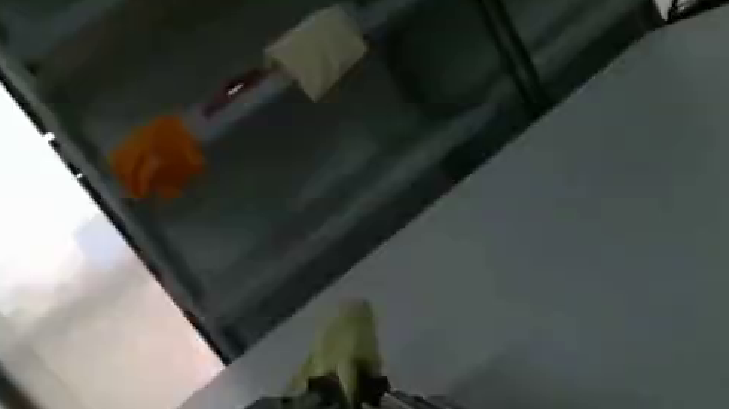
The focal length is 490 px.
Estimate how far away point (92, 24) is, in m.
1.081
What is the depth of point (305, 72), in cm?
112.9
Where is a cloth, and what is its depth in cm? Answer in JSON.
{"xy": [320, 49], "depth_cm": 113.7}
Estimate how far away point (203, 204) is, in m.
1.454
